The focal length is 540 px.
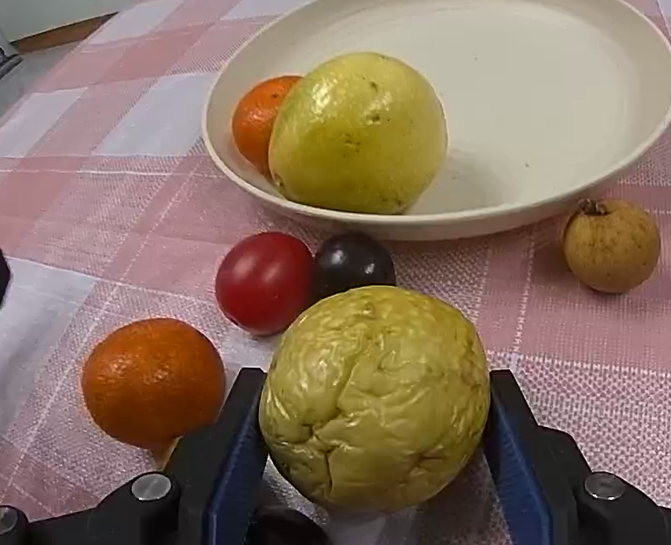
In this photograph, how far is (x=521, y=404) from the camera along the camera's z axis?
101 millimetres

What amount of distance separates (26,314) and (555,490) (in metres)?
0.21

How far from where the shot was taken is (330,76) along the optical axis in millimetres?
146

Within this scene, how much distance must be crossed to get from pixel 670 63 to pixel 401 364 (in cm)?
16.6

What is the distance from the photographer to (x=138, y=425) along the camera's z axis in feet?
0.42

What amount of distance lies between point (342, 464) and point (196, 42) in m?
0.33

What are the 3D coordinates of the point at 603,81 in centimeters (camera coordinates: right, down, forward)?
(11.4, -8.2, 19.6)

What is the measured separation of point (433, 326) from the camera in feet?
0.33

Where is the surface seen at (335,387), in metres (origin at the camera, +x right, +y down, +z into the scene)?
(0.000, 0.020, 0.093)

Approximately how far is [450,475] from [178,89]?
0.898 ft

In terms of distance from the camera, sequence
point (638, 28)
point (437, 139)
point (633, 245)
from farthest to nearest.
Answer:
point (638, 28) → point (437, 139) → point (633, 245)

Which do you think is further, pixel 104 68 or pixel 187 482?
pixel 104 68

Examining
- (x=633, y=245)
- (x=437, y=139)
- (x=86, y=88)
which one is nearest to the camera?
(x=633, y=245)

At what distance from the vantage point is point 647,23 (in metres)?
0.18

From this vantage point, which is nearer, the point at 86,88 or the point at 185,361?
the point at 185,361

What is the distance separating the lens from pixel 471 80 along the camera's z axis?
0.22 meters

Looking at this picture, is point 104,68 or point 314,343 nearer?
point 314,343

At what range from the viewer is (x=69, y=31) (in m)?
1.85

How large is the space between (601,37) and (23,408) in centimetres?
29.1

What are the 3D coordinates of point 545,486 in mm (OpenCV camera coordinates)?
(34, 35, 77)

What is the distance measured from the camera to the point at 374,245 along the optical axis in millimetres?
150

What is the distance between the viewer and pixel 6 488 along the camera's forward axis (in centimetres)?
15.2

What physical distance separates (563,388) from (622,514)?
0.216 ft
